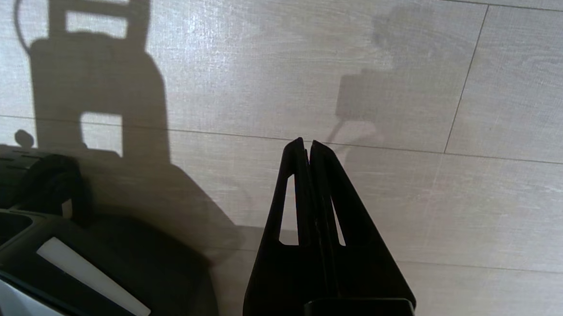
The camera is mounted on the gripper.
(1) Seen from the camera, which is farther off, pixel (133, 81) or pixel (519, 297)?
Solution: pixel (519, 297)
(2) Give me the range from the camera to pixel (453, 290). Use cm. Leave out the unit.
Solution: 51.7
(3) what is distance of pixel (444, 237) to the camera
Use cm. Leave out the unit.
Solution: 48.5
(4) Camera-wise, pixel (447, 309) or pixel (540, 157), which is closer?
Solution: pixel (540, 157)
(5) I need to know if pixel (468, 254) is closer than 28 centimetres to the camera.
Solution: no
